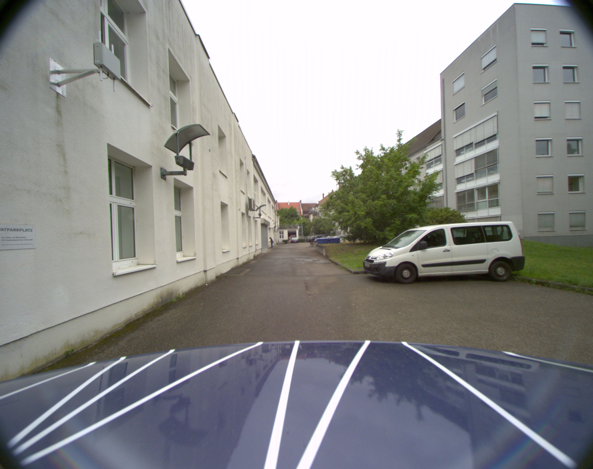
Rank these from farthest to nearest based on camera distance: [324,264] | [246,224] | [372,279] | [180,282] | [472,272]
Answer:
1. [246,224]
2. [324,264]
3. [372,279]
4. [472,272]
5. [180,282]

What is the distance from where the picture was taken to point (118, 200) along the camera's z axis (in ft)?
15.4

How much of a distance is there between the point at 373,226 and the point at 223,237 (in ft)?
36.4

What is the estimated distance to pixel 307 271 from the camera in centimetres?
1019

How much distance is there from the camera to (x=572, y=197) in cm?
1732

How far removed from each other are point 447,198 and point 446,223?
556 centimetres

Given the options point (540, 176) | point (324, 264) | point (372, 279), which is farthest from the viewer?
point (540, 176)

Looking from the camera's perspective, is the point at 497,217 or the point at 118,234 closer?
the point at 118,234

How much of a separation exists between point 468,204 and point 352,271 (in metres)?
20.5

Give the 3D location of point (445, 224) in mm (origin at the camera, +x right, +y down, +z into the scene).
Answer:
(13775, -1124, 19383)

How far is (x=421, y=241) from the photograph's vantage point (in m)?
6.64

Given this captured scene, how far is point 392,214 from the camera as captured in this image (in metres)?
14.5

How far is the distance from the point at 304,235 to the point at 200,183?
2448 inches

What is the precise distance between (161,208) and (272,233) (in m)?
29.5

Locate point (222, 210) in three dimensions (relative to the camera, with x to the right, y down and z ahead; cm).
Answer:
(-376, -130, 1039)

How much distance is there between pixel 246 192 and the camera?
49.0 ft

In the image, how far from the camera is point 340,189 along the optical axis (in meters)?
17.3

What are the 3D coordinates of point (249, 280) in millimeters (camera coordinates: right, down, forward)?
(-1968, 1772, 8444)

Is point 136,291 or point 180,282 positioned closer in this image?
point 136,291

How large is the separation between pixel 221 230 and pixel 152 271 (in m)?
5.83

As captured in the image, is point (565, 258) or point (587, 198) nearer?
point (565, 258)

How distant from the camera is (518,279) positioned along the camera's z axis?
6.70m

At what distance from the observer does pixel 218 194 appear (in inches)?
362
